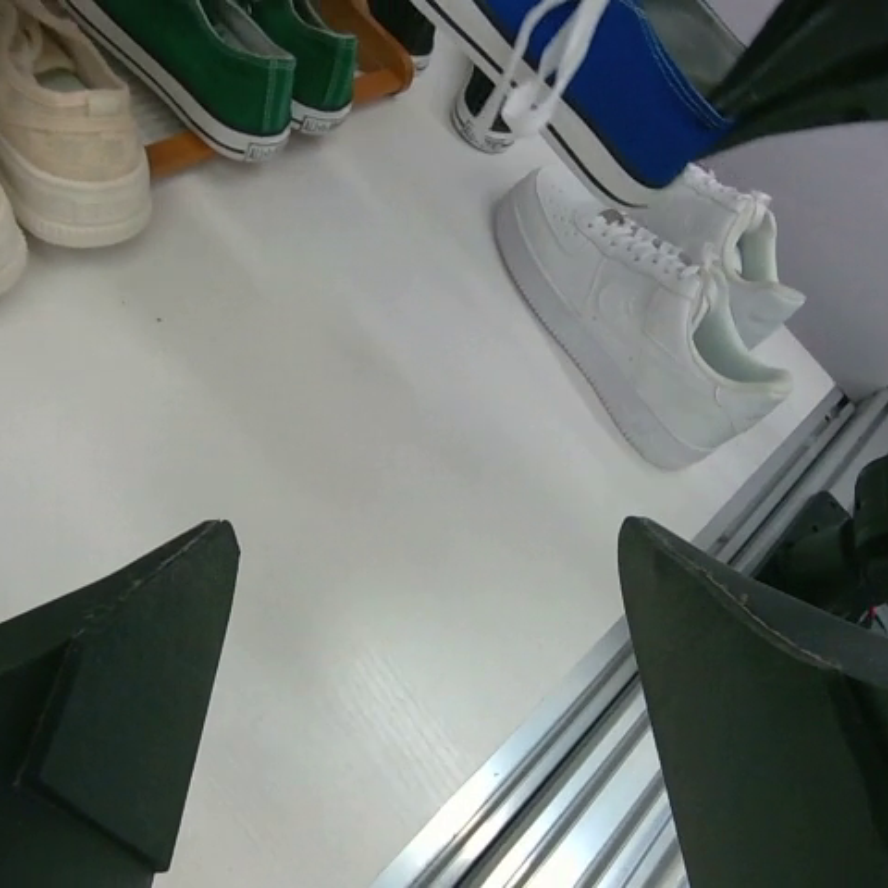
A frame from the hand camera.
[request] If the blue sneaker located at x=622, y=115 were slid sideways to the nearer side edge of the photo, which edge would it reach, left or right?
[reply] right
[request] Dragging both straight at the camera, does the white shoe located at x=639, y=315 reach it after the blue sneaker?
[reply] yes
